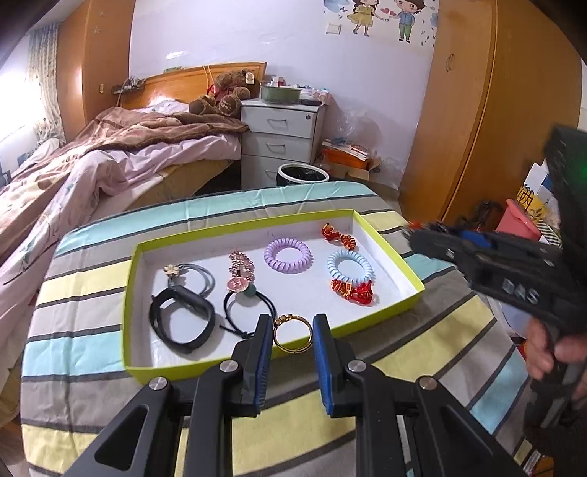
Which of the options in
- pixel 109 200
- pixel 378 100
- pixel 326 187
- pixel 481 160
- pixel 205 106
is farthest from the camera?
pixel 378 100

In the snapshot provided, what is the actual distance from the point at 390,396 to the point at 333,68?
166.5cm

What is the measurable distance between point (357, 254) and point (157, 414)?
26.2 centimetres

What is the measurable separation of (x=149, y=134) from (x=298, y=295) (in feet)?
3.103

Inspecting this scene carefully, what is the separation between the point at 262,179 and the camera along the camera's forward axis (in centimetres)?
131.2

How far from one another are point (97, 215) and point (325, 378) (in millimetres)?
737

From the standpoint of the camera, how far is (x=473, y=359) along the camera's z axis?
174 millimetres

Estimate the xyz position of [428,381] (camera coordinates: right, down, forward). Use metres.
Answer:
(0.047, 0.048, 0.060)

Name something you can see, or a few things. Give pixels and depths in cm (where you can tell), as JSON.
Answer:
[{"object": "gold ring", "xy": [293, 333]}, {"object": "bed", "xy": [106, 157], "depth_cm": 50.6}, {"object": "striped cloth", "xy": [86, 284]}, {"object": "bin", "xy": [303, 176]}]

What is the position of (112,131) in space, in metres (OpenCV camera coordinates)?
(-1.256, -0.792, 1.151)

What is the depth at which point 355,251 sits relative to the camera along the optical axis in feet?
0.919

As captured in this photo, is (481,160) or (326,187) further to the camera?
(481,160)

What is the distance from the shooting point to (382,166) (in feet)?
4.985

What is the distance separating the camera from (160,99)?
1.483 m

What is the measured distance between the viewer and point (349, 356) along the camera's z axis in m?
0.083

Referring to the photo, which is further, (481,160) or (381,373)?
(481,160)

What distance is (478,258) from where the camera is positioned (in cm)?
10.0

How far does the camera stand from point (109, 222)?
0.289 meters
